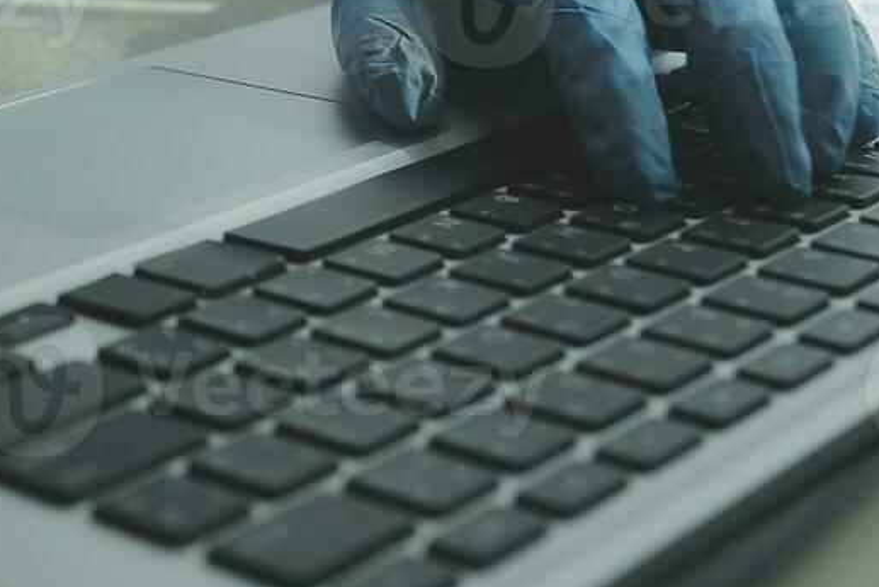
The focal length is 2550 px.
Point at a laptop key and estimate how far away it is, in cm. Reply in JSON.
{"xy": [376, 201], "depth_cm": 47.0}
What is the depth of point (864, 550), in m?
0.331
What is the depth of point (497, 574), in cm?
34.6
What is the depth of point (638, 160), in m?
0.474
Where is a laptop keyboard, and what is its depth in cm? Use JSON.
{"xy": [478, 342], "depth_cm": 40.2}
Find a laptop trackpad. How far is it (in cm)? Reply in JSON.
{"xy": [116, 150], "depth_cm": 51.2}
